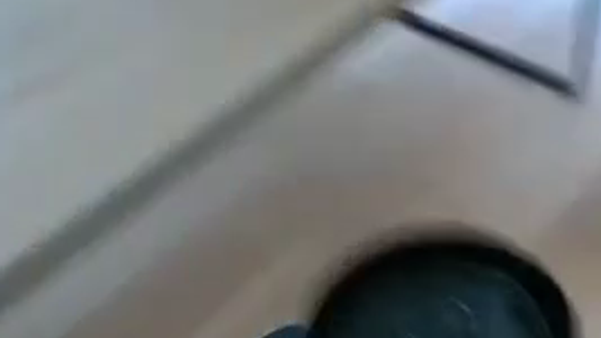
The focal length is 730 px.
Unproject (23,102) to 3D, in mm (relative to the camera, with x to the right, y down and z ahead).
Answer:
(-76, -18, 228)

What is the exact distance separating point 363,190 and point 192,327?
0.111 metres

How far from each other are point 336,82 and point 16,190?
0.276 meters

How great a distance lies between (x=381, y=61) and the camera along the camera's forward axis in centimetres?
46.2

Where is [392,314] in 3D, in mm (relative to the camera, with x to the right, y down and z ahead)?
(19, 29, 144)

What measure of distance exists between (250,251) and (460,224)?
104 mm

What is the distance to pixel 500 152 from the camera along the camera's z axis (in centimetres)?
39.1

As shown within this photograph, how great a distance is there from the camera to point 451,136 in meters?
0.405

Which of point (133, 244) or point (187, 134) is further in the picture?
point (133, 244)

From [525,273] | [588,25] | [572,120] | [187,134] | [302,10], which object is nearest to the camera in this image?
[525,273]

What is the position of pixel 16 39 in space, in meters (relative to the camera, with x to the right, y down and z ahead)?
(-0.086, -0.040, 0.252)

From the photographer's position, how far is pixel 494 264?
0.148m

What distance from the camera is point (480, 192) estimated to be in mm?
371

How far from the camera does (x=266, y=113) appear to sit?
8.77 inches

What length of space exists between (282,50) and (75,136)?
0.064 meters

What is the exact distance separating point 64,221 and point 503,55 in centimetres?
32.8

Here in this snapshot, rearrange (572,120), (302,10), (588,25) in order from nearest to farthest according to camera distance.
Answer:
(302,10), (572,120), (588,25)

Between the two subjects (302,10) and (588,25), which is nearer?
(302,10)

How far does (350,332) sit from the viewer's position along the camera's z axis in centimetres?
14.2

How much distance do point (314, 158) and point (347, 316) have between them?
0.264 m

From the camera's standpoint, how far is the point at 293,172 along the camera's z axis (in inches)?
15.82

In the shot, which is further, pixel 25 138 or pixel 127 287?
pixel 127 287

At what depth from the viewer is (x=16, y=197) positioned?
0.200 metres
